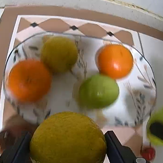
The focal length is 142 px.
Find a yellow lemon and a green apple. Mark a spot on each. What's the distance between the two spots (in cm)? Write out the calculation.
Yellow lemon: at (68, 148), depth ~ 8.7 cm
Green apple: at (98, 91), depth ~ 18.9 cm
Gap across the image ~ 5.7 cm
Depth gap = 18.9 - 8.7 = 10.2 cm
Total distance = sqrt(gap across the image**2 + depth gap**2) = sqrt(5.7**2 + 10.2**2) = 11.7 cm
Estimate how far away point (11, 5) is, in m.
0.266
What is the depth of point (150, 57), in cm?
29.2
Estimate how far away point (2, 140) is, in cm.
16.2
